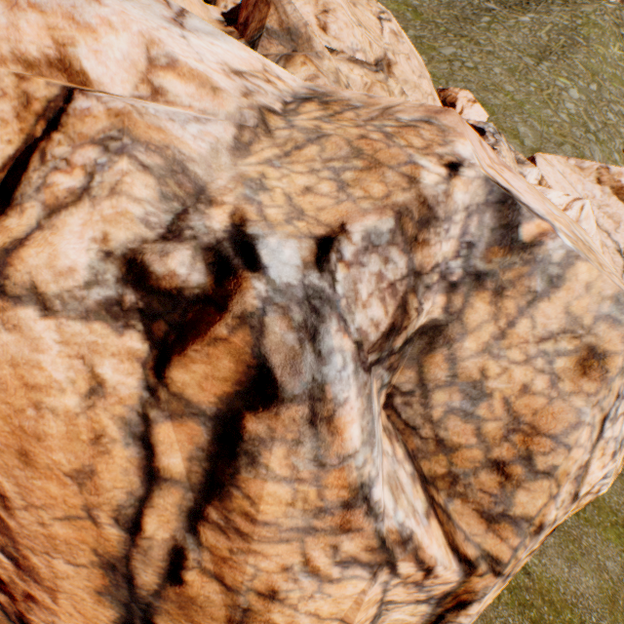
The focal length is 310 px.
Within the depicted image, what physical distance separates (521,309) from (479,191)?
1573 mm

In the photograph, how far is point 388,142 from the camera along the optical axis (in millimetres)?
3811

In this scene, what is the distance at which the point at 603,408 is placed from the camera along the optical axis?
13.3 ft

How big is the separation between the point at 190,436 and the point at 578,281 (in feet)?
16.1

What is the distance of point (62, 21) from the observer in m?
3.45

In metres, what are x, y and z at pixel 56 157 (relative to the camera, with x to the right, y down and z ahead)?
(-2.65, -1.60, 3.23)

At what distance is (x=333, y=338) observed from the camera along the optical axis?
3000 millimetres

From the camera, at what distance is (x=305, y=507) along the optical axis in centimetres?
318

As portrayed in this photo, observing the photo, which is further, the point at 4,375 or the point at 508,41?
the point at 508,41

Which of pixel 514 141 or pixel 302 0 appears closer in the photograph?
pixel 302 0

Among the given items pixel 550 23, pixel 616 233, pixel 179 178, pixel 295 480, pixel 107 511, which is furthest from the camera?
pixel 550 23

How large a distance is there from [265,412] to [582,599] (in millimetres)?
9702

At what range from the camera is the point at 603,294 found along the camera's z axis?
3.88m

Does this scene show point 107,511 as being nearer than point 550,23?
Yes

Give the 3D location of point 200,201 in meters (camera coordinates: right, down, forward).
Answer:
(-1.19, -1.18, 3.33)

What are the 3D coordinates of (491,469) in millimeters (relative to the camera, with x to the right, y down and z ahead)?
(2360, 2066, 4094)

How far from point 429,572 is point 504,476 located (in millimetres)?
1524

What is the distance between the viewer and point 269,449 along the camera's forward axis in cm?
293

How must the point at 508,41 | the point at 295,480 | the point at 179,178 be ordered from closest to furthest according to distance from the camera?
the point at 295,480
the point at 179,178
the point at 508,41

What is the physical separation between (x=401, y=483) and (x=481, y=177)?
389 centimetres

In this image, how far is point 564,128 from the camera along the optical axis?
18.4 meters

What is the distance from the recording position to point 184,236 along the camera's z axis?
309 cm

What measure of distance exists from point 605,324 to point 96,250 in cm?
588
